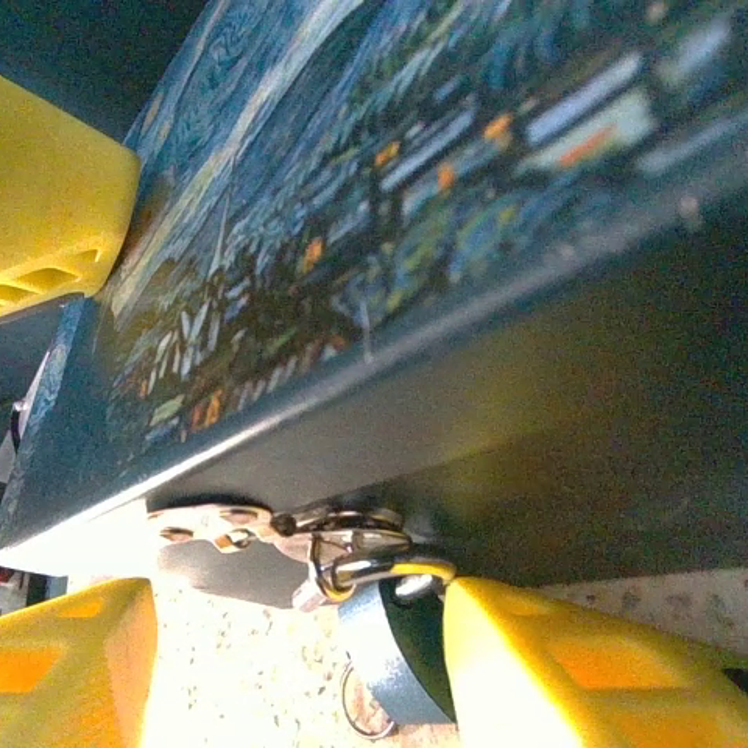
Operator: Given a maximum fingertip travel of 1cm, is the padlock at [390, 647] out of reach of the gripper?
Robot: Yep
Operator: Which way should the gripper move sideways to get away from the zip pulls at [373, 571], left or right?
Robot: left
